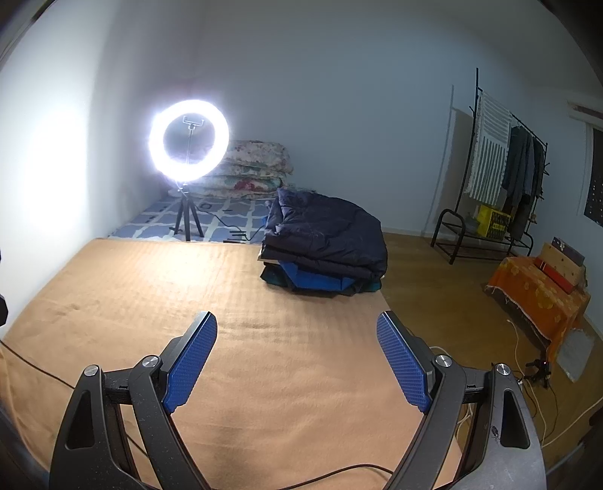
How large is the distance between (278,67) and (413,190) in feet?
5.65

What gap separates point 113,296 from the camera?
43.4cm

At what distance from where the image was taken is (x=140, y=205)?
1139mm

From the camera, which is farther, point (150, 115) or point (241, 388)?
point (150, 115)

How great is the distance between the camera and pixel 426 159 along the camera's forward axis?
6.409 feet

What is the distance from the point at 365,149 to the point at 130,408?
7.084 feet

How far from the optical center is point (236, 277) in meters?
0.59

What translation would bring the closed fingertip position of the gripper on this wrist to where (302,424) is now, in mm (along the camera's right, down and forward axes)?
(6, 220, 142)

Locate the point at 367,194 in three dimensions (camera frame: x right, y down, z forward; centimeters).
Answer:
(65.2, -51.3, 205.3)

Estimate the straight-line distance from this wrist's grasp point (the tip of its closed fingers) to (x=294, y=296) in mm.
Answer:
417

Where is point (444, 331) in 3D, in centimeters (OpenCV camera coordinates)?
(72.1, 40.1, 92.5)

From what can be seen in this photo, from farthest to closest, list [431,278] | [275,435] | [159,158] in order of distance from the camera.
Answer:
[431,278]
[159,158]
[275,435]

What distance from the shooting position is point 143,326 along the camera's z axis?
14.95 inches

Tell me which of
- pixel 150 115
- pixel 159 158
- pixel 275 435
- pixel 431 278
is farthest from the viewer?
pixel 431 278

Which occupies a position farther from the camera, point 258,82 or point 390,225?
point 390,225

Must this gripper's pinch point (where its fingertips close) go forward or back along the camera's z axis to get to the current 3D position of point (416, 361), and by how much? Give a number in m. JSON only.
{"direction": "back", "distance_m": 0.054}

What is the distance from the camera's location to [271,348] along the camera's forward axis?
39.3 cm

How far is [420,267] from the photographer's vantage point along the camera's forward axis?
4.958ft

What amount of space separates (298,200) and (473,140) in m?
2.02

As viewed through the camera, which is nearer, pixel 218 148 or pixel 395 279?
pixel 218 148

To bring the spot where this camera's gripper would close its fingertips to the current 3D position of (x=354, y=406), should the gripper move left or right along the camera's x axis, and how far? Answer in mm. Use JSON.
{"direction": "right", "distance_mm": 88}

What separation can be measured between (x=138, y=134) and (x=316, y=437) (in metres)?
1.46

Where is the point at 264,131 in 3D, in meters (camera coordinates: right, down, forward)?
(-0.265, -0.950, 1.697)

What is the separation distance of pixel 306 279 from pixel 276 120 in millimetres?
1616

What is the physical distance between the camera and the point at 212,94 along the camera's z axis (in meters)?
1.49

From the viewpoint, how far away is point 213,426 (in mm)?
236

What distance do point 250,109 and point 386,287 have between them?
1.64 metres
